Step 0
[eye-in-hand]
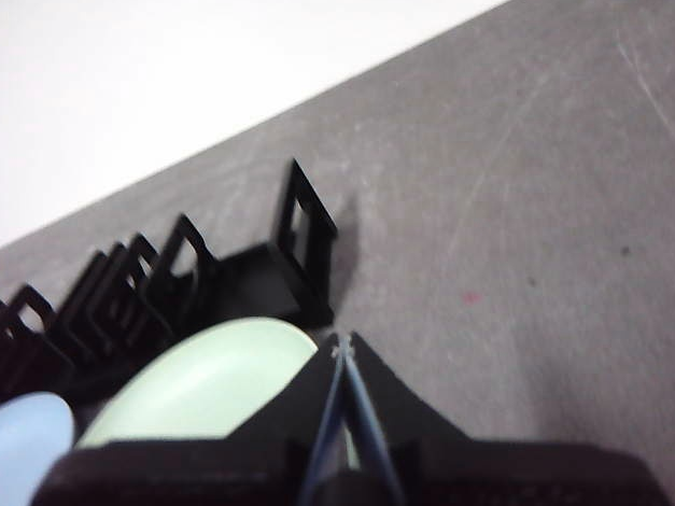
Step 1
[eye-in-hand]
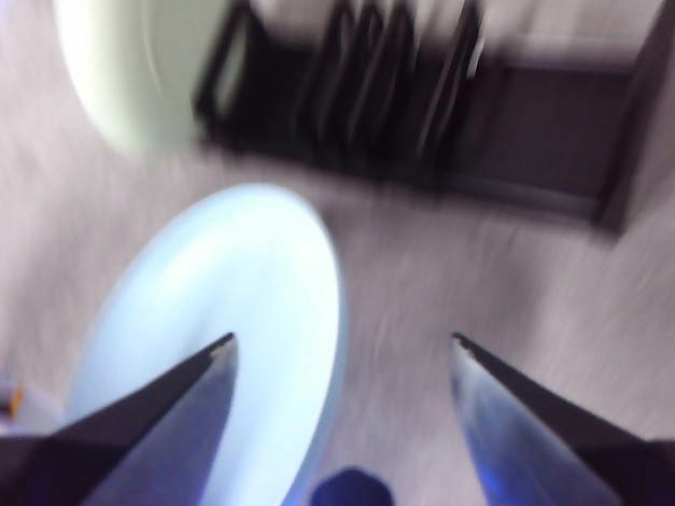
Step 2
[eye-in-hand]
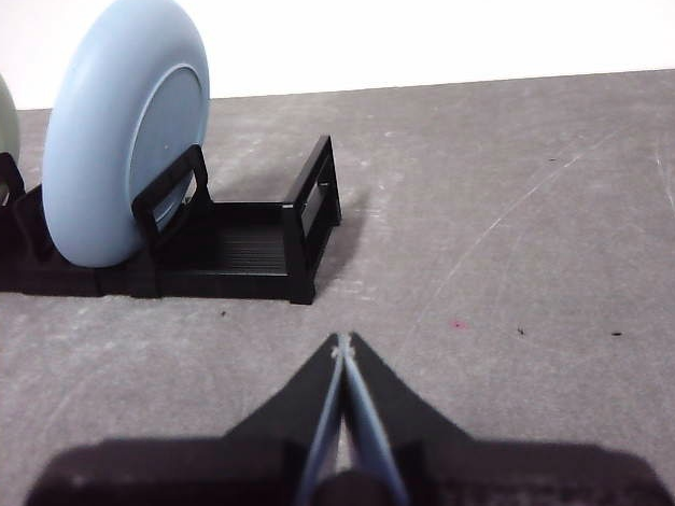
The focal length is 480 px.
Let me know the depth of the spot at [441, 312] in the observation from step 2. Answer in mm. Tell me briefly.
About 313 mm from the camera.
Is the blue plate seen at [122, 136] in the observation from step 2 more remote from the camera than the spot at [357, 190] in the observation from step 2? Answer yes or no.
no
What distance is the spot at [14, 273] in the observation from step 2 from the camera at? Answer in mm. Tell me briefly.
Roughly 379 mm from the viewpoint.
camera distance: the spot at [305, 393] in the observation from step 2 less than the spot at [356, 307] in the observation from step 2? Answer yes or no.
yes
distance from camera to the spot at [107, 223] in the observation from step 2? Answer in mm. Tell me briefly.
I'd estimate 310 mm.
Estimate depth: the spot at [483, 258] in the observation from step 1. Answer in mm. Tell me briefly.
The depth is 334 mm.
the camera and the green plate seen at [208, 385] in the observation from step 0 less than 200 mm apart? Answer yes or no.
no
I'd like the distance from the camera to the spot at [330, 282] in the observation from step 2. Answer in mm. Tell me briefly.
Roughly 355 mm.
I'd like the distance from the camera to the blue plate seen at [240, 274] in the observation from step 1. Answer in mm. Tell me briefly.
It's about 348 mm away.
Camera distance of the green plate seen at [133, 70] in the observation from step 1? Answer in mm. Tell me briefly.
It's 322 mm away.
